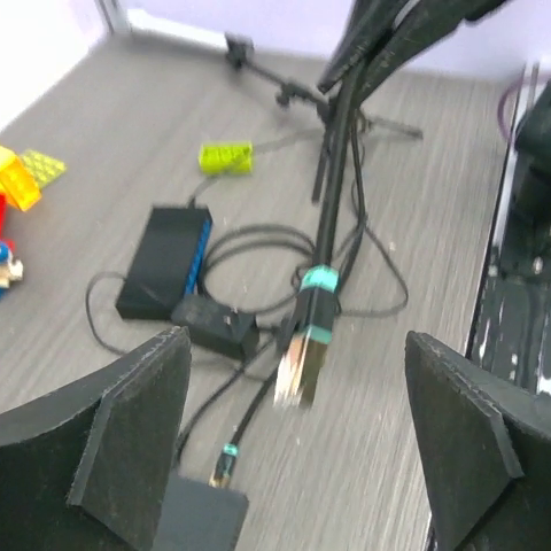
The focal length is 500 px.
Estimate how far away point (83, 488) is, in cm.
7.7
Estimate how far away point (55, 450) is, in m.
0.068
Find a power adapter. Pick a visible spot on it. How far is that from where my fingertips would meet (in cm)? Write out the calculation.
Where the fingertips would meet: at (295, 338), depth ≈ 14.9 cm
Power adapter: at (224, 332), depth ≈ 43.3 cm
Ahead = object depth − fingertip depth = 43.3 − 14.9 = 28.4 cm
Right of the fingertips ≈ -6.7 cm
Down from the fingertips ≈ 2.9 cm
Distance = √(ahead² + right² + down²) = √(28.4² + (-6.7)² + 2.9²) = 29.3 cm
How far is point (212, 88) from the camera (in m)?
0.750
